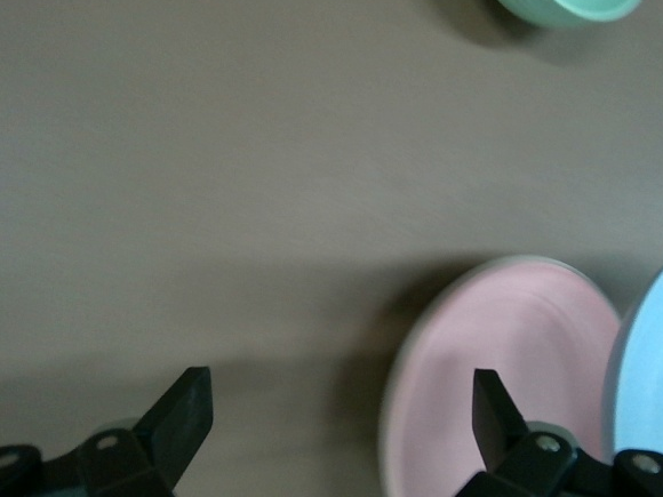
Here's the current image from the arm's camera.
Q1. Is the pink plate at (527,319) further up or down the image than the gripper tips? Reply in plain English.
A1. In the image, the pink plate at (527,319) appears further up.

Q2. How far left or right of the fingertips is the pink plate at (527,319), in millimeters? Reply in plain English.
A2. To line the gripper up with the pink plate at (527,319), it needs to move 110 mm right.

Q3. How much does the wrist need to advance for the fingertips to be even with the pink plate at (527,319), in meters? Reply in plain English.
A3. The approach depth from the fingertips to the pink plate at (527,319) is about 0.114 m.

